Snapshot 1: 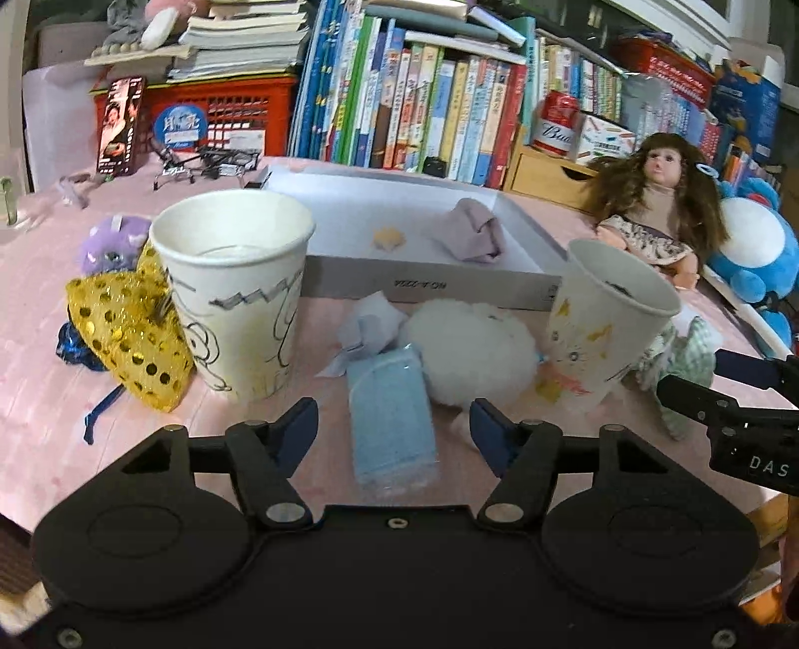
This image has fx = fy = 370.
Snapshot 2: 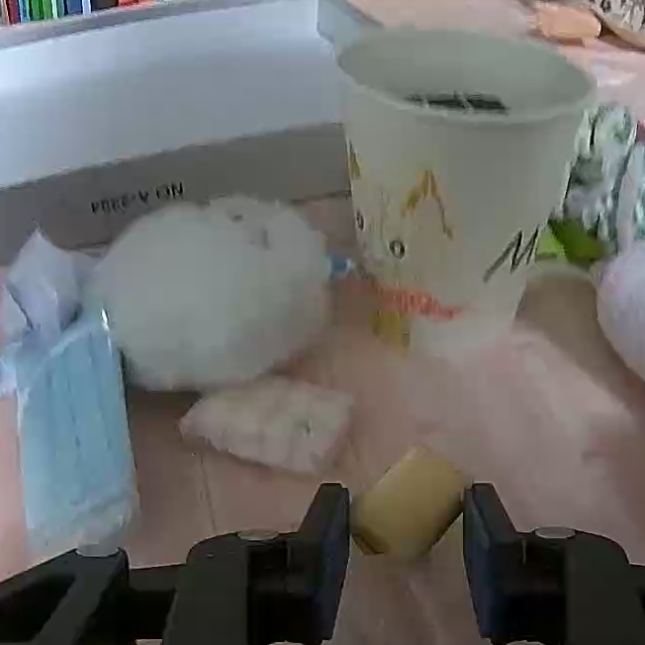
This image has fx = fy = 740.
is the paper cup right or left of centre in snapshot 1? left
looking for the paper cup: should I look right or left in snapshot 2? right
